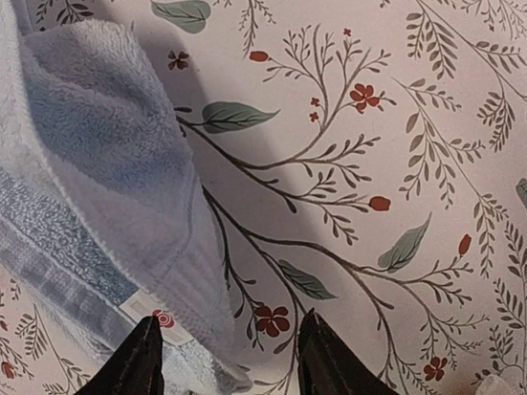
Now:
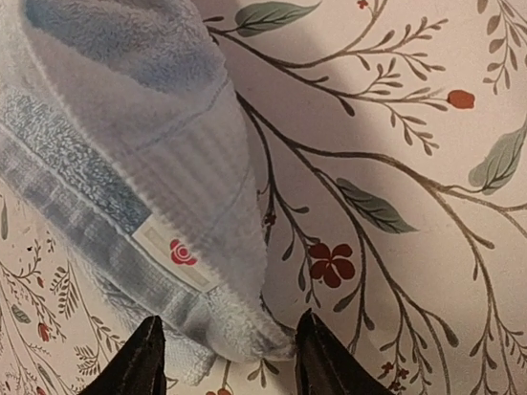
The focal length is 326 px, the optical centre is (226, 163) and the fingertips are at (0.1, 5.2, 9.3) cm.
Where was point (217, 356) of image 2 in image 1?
[188, 391]
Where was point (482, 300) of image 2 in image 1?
[384, 343]
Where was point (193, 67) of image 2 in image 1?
[167, 162]
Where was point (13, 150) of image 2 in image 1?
[3, 230]
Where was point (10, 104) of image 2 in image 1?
out of view
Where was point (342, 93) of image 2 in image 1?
[288, 194]
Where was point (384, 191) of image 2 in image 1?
[313, 270]
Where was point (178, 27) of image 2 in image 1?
[157, 126]
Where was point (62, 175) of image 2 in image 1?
[55, 258]
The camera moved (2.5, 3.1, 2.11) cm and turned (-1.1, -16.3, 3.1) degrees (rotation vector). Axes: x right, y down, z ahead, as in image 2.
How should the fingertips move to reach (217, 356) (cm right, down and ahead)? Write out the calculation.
Same point in image 1: (188, 391)
Lens distortion: too large to triangulate
Depth ≈ 10.9 cm
Right of the camera ≈ -0.3 cm
Down from the camera ≈ 7.3 cm
Offset = (right, down, depth) - fingertips = (-0.3, 7.3, 10.9) - (0.1, 5.2, 9.3) = (-0.4, 2.1, 1.6) cm
Would the fingertips close on that exact spot? no
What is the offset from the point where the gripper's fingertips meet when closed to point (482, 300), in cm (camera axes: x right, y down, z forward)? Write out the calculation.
Same point in image 1: (384, 343)
Lens distortion: too large to triangulate
Depth ≈ 7.5 cm
Right of the camera ≈ 8.2 cm
Down from the camera ≈ 4.4 cm
Offset = (right, down, depth) - fingertips = (8.2, 4.4, 7.5) - (0.1, 5.2, 9.3) = (8.1, -0.8, -1.8) cm
Would the fingertips close on that exact spot? no
